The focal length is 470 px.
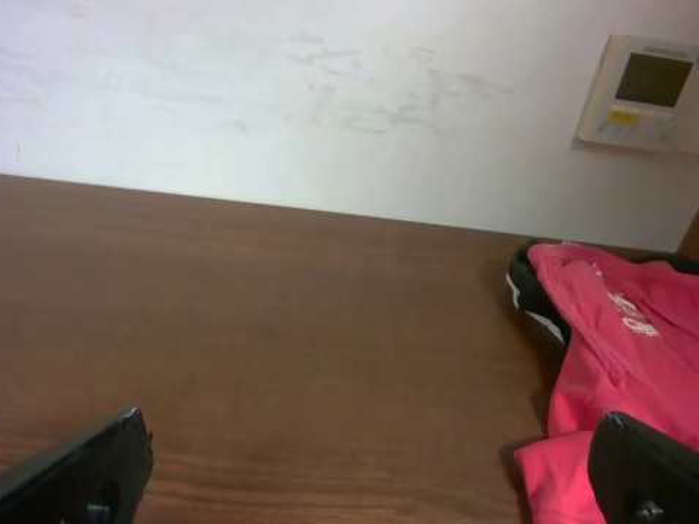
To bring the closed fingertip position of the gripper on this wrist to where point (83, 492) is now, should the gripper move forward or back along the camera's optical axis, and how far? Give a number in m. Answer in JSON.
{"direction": "back", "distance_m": 0.020}

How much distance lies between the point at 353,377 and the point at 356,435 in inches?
2.18

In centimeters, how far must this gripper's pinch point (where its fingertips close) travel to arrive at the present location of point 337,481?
21.1

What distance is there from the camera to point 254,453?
0.293 meters

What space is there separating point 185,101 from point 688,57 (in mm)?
612

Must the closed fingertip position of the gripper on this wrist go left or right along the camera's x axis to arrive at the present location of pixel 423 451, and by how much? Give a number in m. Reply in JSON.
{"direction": "right", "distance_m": 0.045}

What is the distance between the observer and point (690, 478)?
65 millimetres

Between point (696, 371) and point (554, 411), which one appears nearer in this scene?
point (554, 411)

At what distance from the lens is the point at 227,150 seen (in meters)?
0.599

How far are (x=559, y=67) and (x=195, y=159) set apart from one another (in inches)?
18.27

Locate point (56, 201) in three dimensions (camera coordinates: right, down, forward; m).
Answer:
(-0.339, -0.070, 0.557)

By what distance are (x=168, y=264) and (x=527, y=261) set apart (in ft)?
1.183

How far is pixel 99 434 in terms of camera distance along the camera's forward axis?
0.262ft

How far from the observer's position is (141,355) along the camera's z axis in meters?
0.355

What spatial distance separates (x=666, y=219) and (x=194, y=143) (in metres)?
0.660

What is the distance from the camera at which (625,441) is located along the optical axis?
0.081 metres

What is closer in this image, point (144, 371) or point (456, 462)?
point (456, 462)

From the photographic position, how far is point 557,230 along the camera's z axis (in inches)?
26.07

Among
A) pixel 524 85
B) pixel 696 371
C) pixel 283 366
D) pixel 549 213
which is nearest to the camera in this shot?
pixel 283 366

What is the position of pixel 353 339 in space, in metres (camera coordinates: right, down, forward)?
(0.004, 0.066, 0.401)

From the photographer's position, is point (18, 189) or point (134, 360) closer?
point (134, 360)

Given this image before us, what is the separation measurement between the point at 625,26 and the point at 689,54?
9.2 centimetres

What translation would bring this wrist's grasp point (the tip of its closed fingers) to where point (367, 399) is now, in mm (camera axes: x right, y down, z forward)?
(10, 65, 249)

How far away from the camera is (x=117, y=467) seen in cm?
8.5

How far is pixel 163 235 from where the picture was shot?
1.697 ft

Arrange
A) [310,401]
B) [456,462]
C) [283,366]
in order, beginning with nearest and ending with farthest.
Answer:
[456,462] < [310,401] < [283,366]

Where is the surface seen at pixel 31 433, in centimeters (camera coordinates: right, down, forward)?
(-18.9, 10.2, 28.8)
